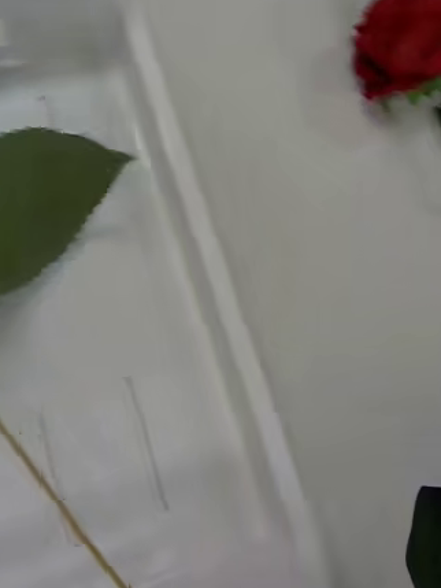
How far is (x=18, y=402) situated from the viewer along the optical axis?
0.295 metres

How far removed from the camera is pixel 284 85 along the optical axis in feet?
1.196

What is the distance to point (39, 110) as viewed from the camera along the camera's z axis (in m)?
0.313

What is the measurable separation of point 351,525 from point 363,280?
149mm

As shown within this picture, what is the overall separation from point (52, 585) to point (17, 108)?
10.48 inches

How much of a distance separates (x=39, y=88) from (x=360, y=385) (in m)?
0.274

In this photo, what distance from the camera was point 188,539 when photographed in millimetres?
307

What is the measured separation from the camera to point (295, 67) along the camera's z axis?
36.8cm

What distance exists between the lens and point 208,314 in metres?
0.314

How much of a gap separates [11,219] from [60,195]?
0.084 feet

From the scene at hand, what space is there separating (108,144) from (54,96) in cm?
4.6

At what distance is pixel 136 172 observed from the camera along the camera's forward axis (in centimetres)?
32.5

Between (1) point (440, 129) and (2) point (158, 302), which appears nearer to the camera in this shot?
(2) point (158, 302)

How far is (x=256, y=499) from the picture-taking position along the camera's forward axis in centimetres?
31.8

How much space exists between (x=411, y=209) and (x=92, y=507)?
27.6 cm

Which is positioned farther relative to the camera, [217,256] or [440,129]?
[440,129]

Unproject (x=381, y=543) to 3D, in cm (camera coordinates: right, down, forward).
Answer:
(9.5, 14.8, 34.1)

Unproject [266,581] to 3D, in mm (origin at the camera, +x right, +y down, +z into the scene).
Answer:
(26, 163, 324)

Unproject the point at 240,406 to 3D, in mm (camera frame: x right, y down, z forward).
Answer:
(11, 62, 310)

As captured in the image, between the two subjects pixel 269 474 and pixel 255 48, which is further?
pixel 255 48

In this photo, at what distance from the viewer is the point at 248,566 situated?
0.321 metres
